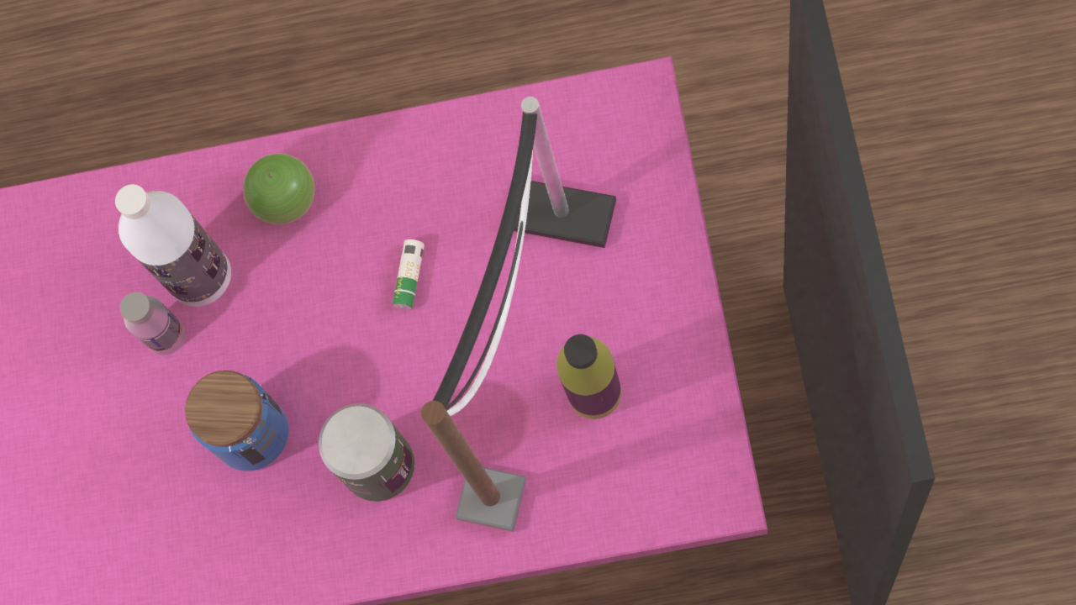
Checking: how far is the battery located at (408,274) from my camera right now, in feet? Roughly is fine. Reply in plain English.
Looks like 6 ft.
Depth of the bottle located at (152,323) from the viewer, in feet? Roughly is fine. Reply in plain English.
Estimated at 6 ft.
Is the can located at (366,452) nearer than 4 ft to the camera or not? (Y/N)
N
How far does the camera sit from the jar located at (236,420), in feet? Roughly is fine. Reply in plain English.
Maybe 6 ft.
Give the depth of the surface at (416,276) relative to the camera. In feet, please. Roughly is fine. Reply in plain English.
Maybe 6 ft.
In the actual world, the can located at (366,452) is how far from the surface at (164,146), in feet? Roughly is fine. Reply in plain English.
Best guess: 4 ft.
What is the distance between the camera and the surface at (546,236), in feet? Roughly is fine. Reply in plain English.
Roughly 6 ft.
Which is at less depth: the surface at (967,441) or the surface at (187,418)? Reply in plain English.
The surface at (187,418), by the look of it.
